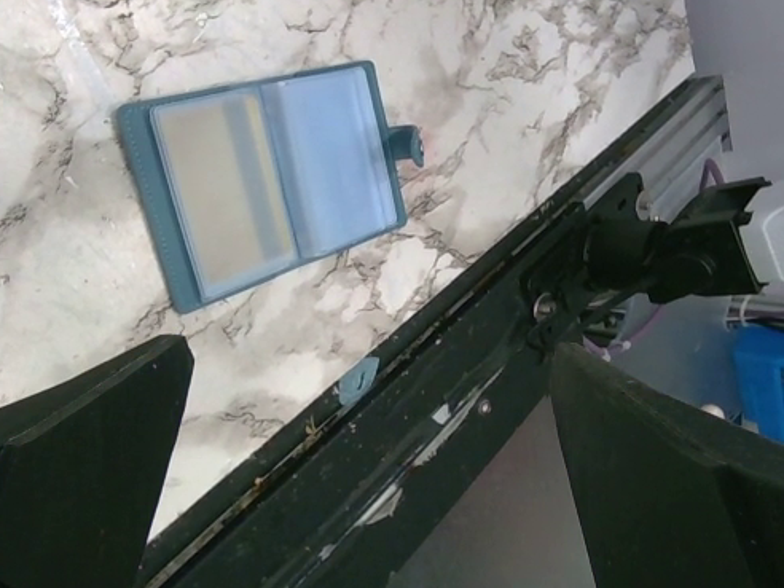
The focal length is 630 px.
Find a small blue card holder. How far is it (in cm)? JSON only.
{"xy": [266, 176], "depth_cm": 33.0}
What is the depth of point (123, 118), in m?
0.283
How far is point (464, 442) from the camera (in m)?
0.473
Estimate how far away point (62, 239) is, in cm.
27.6
